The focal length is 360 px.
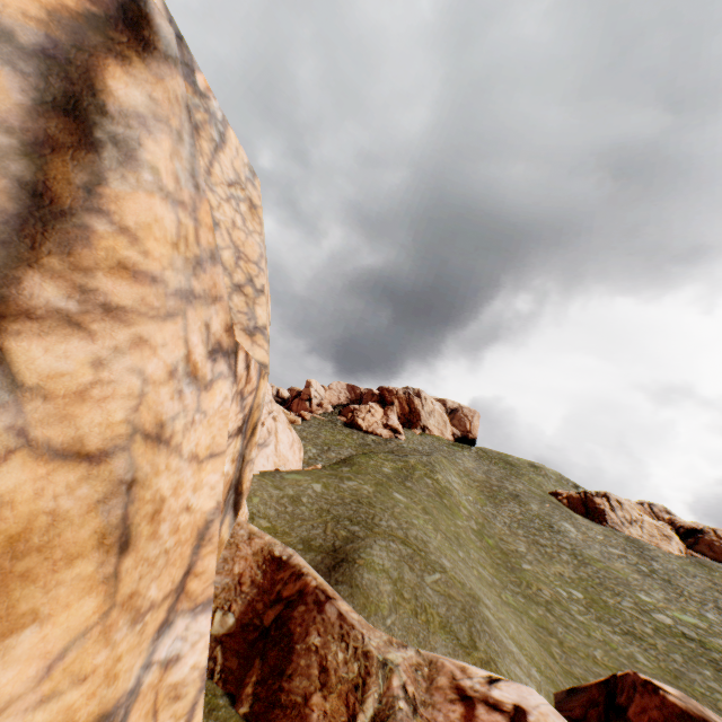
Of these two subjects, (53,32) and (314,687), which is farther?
(314,687)

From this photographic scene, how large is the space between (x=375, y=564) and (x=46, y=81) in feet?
55.7

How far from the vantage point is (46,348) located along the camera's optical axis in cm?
289

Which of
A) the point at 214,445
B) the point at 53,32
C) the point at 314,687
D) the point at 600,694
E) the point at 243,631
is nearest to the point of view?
the point at 53,32

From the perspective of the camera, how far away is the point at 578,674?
16.0 m

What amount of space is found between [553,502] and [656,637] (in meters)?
33.1

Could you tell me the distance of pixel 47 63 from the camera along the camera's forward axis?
274 cm

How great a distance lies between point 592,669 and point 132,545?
73.8 feet

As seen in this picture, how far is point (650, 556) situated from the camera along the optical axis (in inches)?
1603

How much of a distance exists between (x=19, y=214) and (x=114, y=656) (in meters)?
4.19

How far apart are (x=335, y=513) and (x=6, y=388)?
2002cm

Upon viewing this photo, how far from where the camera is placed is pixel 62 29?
2801mm

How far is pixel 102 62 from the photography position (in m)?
3.04

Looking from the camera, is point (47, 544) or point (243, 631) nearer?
point (47, 544)

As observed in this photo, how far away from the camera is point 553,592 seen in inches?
994

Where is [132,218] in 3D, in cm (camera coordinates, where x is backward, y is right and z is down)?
(-337, -213, -133)

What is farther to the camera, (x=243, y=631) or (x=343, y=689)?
(x=243, y=631)

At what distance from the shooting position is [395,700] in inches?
348

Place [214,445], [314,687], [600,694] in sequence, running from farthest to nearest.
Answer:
[600,694]
[314,687]
[214,445]

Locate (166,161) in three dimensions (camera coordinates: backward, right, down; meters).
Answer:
(-3.63, -1.96, -2.00)

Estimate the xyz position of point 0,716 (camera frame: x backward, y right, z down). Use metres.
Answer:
(-2.79, -2.78, 2.75)

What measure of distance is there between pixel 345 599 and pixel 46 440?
42.5 ft

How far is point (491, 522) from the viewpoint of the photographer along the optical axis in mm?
35906
